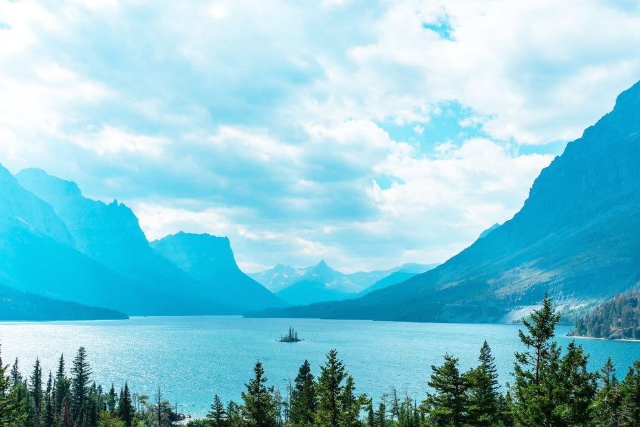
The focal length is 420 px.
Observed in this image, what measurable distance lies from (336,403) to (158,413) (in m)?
48.0

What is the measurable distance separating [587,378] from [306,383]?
3805 cm

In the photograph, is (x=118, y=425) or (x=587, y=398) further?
(x=118, y=425)

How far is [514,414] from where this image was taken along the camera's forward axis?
27.6m

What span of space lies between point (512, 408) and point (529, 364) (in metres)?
2.98

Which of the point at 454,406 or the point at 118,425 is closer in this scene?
the point at 454,406

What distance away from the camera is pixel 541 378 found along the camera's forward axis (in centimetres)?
2544

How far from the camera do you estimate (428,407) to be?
31.1 m

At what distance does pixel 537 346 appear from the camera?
27.6 meters

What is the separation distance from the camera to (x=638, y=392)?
41.5 meters

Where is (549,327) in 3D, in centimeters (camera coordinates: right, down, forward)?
(1441, 736, 2766)

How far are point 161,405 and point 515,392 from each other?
58.6 metres

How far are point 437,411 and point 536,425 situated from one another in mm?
6170

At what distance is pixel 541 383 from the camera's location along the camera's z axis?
25454mm

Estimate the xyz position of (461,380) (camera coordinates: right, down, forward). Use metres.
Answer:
(9.77, 11.77, 29.74)

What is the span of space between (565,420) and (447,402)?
7256mm

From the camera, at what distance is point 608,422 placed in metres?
37.5

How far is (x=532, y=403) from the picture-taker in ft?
81.8

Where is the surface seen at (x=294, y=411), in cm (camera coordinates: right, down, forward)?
(-407, 3013, 6221)

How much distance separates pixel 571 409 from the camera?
24452mm
